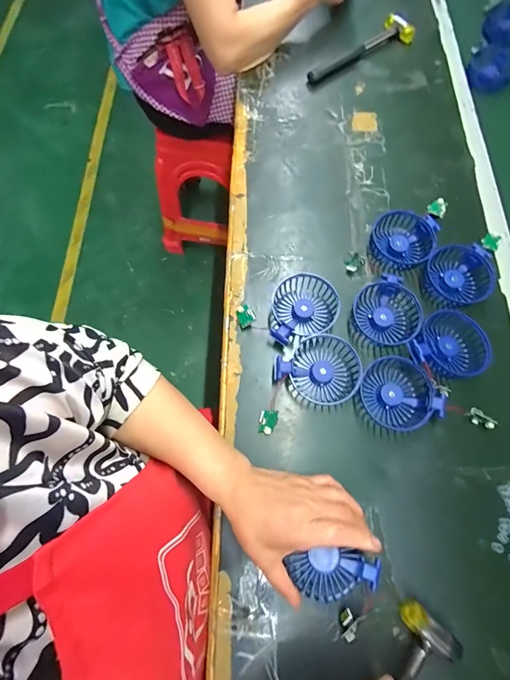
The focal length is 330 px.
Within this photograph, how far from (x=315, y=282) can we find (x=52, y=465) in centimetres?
36.1

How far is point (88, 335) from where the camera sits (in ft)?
1.081

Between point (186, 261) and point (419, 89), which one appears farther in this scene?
point (186, 261)

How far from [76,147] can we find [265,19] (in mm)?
1218

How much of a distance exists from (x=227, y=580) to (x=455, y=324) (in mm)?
415

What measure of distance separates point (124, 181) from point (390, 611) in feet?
4.994

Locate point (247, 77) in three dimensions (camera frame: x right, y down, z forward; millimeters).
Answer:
(-15, -487, 605)

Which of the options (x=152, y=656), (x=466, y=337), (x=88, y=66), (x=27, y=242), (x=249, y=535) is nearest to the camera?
(x=152, y=656)

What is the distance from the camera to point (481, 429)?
40.5 centimetres

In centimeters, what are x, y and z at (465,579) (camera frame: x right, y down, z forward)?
(22.8, 26.0, 35.4)

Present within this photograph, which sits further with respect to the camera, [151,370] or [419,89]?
[419,89]

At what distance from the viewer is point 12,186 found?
132.4 centimetres

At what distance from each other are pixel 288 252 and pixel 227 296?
11.7 centimetres

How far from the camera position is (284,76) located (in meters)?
0.608

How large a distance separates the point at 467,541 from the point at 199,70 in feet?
3.048

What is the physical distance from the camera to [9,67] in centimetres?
144.3

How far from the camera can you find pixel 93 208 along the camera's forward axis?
1.329 meters

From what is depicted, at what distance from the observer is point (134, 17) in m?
0.620

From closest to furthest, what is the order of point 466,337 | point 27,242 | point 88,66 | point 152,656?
1. point 152,656
2. point 466,337
3. point 27,242
4. point 88,66

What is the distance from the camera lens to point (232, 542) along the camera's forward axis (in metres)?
0.367

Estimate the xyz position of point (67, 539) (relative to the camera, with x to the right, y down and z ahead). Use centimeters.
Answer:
(-11.9, 12.6, 20.6)

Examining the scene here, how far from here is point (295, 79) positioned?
0.604m

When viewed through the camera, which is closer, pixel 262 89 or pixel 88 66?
pixel 262 89
